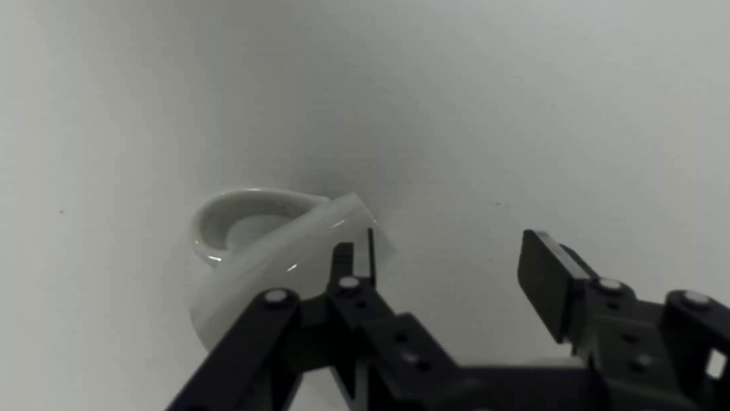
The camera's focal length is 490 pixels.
Seen from the camera, the spot at pixel (20, 83) lies at a depth of 254 millimetres.
Comparing the spot at pixel (90, 386) and the spot at pixel (546, 78), the more distant object is the spot at pixel (90, 386).
The spot at pixel (551, 24) sits 266 millimetres from the camera.
The estimated distance from the spot at pixel (551, 24) to the spot at pixel (546, 78) is 29 millimetres.
Judging by eye, the spot at pixel (248, 177) is 280 millimetres from the camera.
